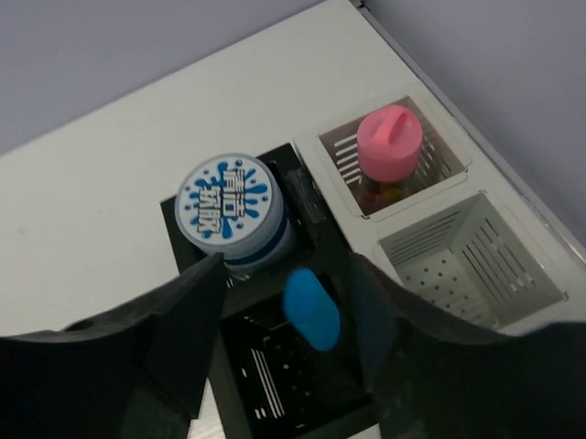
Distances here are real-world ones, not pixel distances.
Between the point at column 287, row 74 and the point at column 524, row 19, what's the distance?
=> 27 centimetres
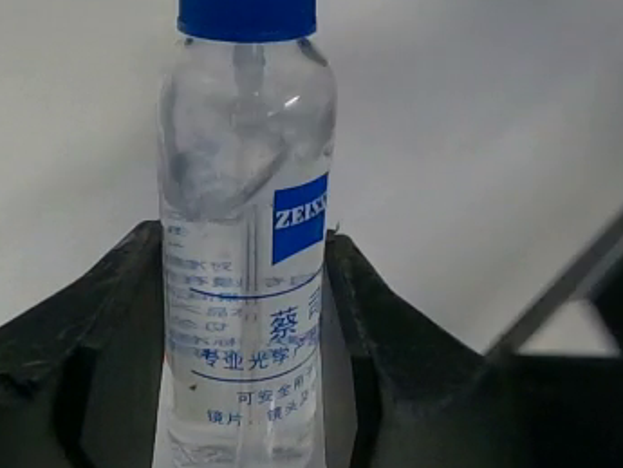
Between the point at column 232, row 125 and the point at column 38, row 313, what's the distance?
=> 4 centimetres
